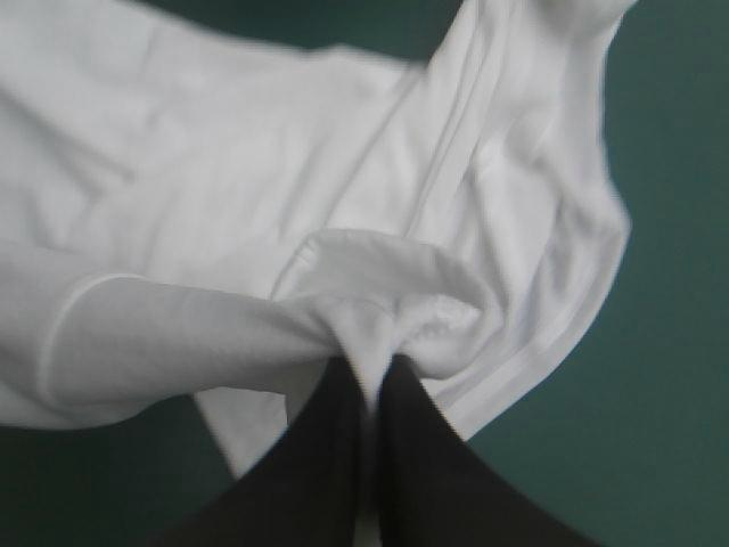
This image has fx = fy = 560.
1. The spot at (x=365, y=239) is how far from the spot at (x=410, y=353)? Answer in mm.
175 millimeters.
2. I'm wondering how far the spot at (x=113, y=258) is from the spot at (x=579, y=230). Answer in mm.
253 millimeters.
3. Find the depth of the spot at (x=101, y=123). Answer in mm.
302 millimeters.
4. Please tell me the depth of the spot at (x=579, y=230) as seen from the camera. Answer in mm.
320 millimeters.
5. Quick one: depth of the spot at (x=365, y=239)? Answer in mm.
298 millimeters.
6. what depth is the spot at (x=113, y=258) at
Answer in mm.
291 millimeters.
